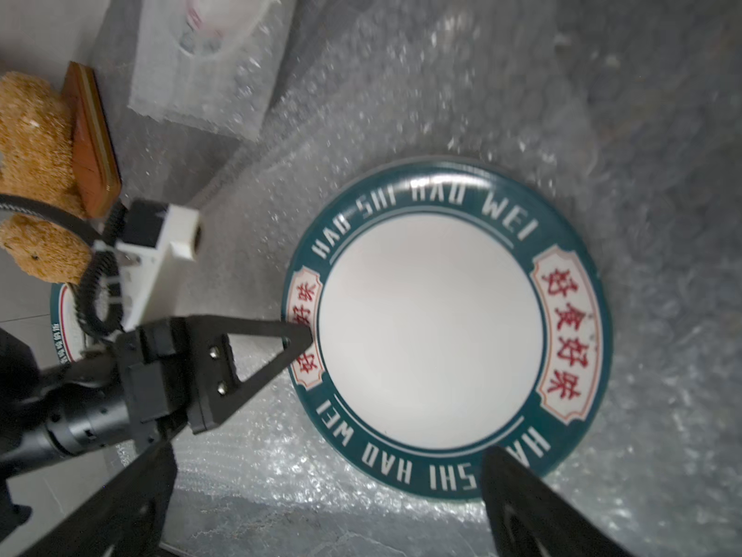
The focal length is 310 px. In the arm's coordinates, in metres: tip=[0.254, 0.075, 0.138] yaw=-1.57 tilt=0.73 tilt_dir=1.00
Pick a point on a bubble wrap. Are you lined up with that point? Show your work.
Bubble wrap: pixel (628, 103)
Going straight down, the gripper lands at: (452, 355)
Offset right in the picture: about 0.070 m
Offset up in the picture: about 0.121 m
Picture right, in the arm's axes = (cos(yaw), sin(yaw)) = (cos(-1.57), sin(-1.57)) = (0.001, -1.000)
Picture up, in the arm's axes = (-sin(yaw), cos(yaw)) = (1.000, 0.001)
Move = offset right * picture right + offset up * picture up = 0.070 * (0.001, -1.000) + 0.121 * (1.000, 0.001) = (0.121, -0.070) m
New position = tip + move = (0.254, 0.075) + (0.121, -0.070) = (0.375, 0.005) m
Length of the move = sqrt(0.121^2 + (-0.070)^2) = 0.140 m
Lined up (within 0.02 m)? 0.140 >= 0.02, so no
